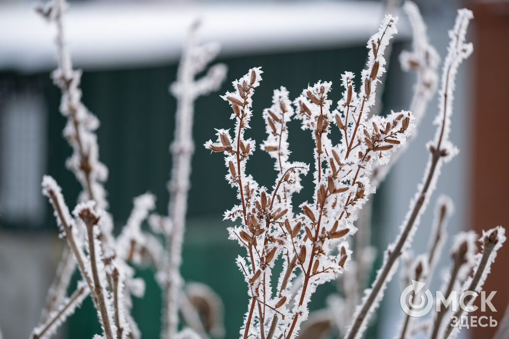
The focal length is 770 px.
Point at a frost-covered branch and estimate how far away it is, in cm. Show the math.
Position in the image: (479, 274)
Endpoints: (449, 337), (500, 226)
Span in pixels = √((500 - 449)² + (337 - 226)²) = 122 px
Actual span ≈ 7.4 cm
Distance from the camera = focal length × actual span / span in pixels = 770 × 7.4 / 122 = 46.7 cm
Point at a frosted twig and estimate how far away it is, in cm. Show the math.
Position in the image: (431, 254)
Endpoints: (401, 338), (449, 198)
Span in pixels = √((449 - 401)² + (338 - 198)²) = 148 px
Actual span ≈ 10.8 cm
Distance from the camera = focal length × actual span / span in pixels = 770 × 10.8 / 148 = 56.2 cm
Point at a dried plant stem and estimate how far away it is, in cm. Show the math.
Position in the image: (426, 182)
Endpoints: (352, 338), (467, 15)
Span in pixels = √((467 - 352)² + (338 - 15)²) = 343 px
Actual span ≈ 22.0 cm
Distance from the camera = focal length × actual span / span in pixels = 770 × 22.0 / 343 = 49.4 cm
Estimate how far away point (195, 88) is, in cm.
65.9
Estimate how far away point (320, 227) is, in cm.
45.3
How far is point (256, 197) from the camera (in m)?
0.463
